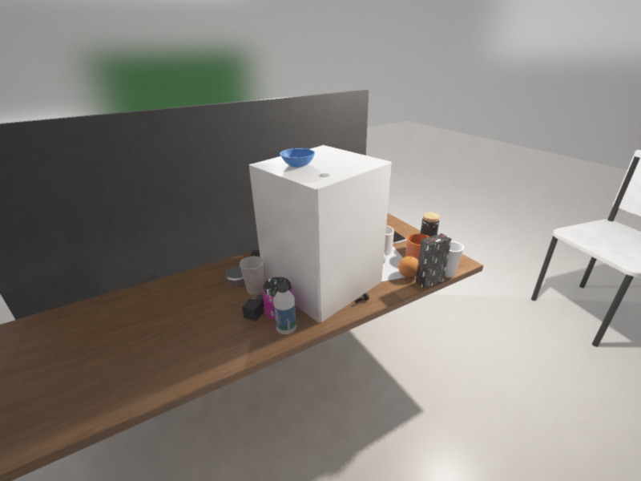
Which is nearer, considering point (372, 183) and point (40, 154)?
point (372, 183)

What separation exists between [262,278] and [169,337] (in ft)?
1.06

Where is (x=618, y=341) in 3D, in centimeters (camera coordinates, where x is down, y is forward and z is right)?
(51.6, 177.1, 152.0)

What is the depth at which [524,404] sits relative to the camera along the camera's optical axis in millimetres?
1477

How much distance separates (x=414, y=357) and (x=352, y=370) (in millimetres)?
323

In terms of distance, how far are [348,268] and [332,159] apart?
12.94 inches

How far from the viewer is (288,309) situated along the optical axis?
95.3cm

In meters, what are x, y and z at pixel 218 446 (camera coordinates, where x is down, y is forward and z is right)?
(0.798, 1.345, -0.395)

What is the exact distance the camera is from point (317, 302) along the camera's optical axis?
1.00 meters

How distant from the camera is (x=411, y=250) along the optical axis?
1.27 m

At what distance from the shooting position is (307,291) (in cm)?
101.7

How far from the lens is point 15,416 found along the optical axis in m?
0.79

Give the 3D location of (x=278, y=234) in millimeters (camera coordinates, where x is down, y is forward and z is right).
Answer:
(-18, 1023, -124)

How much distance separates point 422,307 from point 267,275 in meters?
1.19

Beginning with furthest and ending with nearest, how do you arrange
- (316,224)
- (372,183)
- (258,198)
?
(258,198), (372,183), (316,224)

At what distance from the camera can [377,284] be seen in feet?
3.90

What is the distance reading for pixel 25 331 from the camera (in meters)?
1.03

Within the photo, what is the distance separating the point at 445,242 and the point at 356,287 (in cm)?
31.6

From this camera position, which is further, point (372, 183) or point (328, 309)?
point (328, 309)

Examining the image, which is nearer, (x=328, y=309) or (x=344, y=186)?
(x=344, y=186)

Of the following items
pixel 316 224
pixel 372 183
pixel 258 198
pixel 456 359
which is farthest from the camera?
pixel 456 359

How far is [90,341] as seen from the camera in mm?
987

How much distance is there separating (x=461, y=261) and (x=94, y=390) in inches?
47.58
